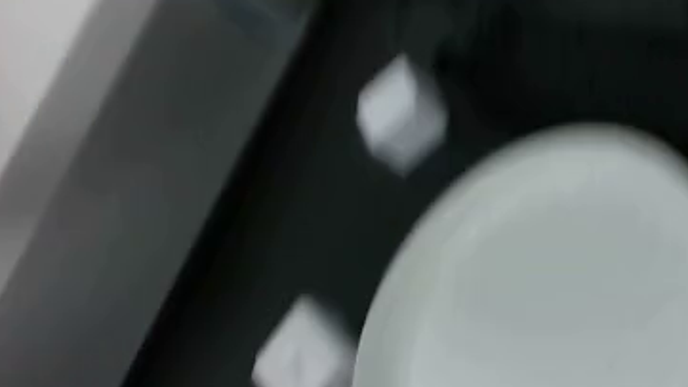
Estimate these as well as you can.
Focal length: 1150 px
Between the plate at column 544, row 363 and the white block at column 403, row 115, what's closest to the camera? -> plate
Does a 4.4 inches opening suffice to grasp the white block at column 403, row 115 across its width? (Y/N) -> Y
